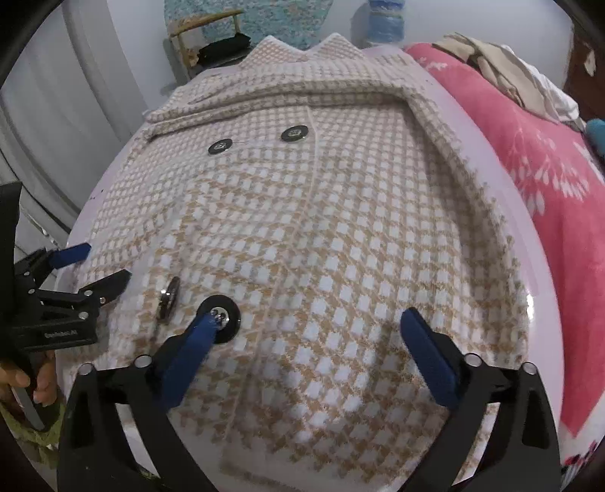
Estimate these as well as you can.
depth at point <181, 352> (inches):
3.0
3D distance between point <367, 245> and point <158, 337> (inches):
5.5
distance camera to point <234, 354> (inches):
4.4
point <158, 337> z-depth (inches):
4.5
